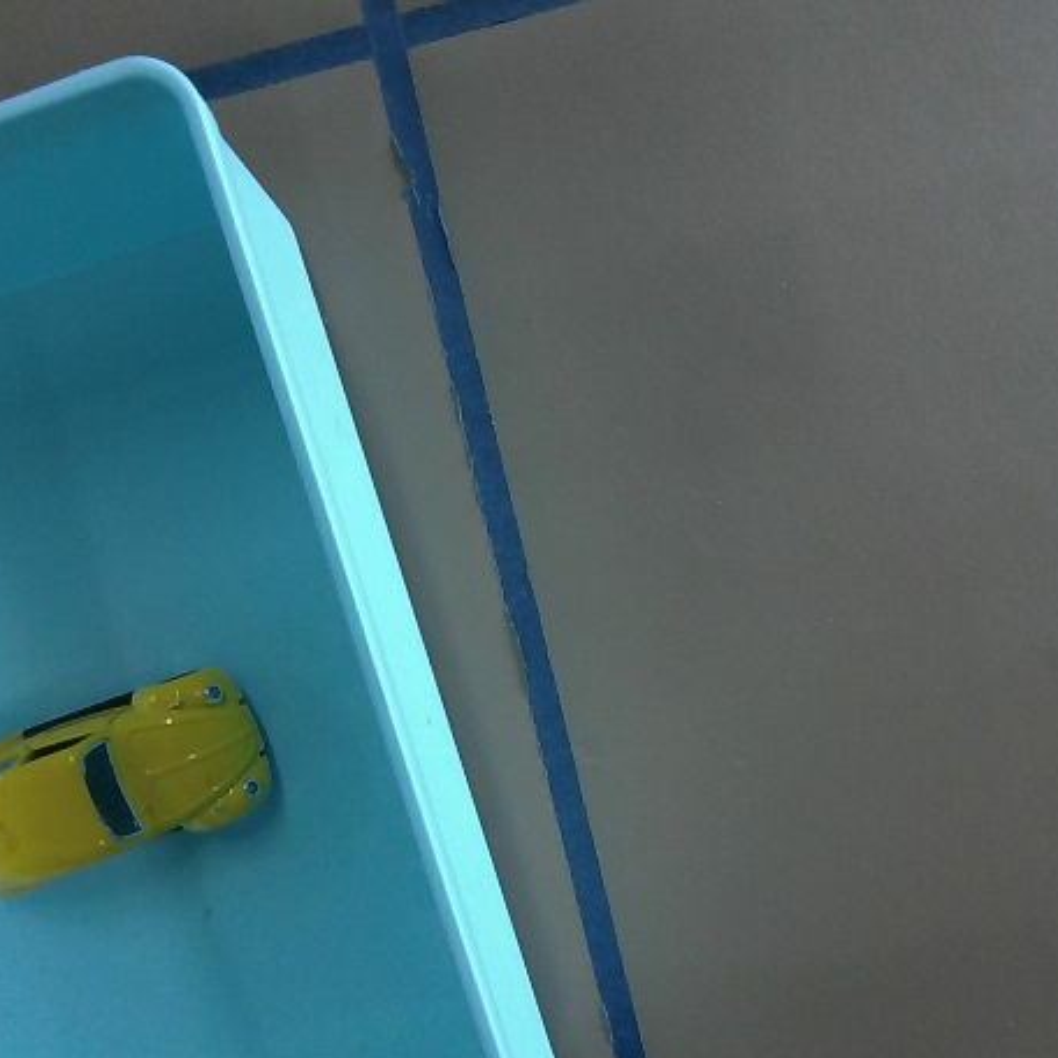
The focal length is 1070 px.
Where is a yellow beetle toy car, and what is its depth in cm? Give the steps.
Location: (96, 783)
Edge pixels: (73, 713), (118, 852)
Size in pixels = √((118 - 73)² + (852 - 713)²) = 146 px
True size ≈ 4.7 cm
Depth = focal length × true size / size in pixels = 1070 × 4.7 / 146 = 34.4 cm
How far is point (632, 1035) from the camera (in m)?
0.36
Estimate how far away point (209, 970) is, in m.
0.36
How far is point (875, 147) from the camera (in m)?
0.33
